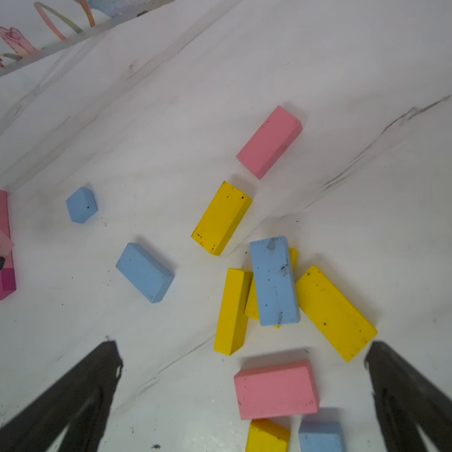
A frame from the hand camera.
Input: pointing line of jaws within 5 cm of the pink block at column 274, row 390
Yes or no?
Output: No
Input: How far must the jaws travel forward to reach the level of the pink block at column 274, row 390? Report lengths in cm. Number only.
Output: 5.6
